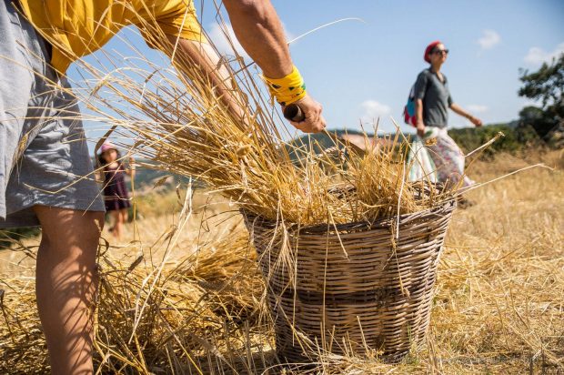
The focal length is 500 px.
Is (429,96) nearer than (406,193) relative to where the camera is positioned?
No

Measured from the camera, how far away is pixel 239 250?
2.12 m

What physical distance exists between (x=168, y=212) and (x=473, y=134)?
7.51 metres

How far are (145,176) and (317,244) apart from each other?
61 cm

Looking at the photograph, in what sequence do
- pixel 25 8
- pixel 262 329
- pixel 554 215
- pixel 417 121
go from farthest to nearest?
pixel 417 121, pixel 554 215, pixel 262 329, pixel 25 8

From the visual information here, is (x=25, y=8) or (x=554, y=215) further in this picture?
(x=554, y=215)

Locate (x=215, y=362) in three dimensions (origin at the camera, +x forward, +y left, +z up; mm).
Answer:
(1533, 204, -535)

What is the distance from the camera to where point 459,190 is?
57.7 inches

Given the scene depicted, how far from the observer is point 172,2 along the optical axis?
4.68 feet

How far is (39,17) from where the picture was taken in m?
1.14

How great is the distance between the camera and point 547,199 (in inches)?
156

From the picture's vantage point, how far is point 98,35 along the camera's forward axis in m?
1.26

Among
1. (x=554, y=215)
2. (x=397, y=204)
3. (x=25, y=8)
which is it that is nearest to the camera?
(x=25, y=8)

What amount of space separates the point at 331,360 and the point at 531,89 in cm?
1225

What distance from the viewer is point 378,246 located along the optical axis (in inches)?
49.4

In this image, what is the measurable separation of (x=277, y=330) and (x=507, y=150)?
8.99 meters

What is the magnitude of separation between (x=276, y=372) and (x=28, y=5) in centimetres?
113

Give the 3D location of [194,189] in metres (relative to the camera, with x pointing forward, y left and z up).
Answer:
(1.33, 0.23, -0.01)

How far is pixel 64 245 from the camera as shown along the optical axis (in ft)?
3.96

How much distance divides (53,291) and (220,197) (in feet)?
1.73

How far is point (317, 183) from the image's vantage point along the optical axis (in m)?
1.35

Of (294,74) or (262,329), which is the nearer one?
(294,74)

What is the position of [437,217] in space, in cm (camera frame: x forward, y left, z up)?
(130, -40, -8)
